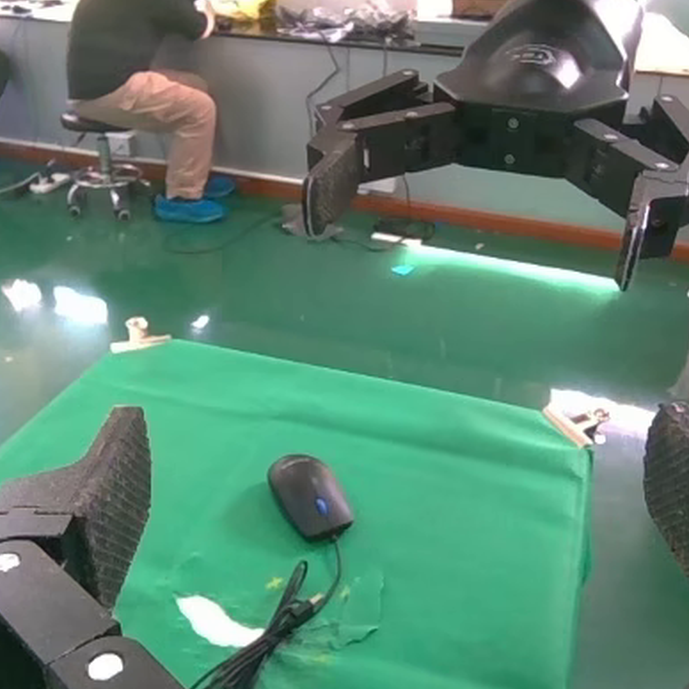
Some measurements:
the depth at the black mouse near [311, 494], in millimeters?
732 millimeters
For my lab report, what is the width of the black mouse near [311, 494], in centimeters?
6.3 centimeters
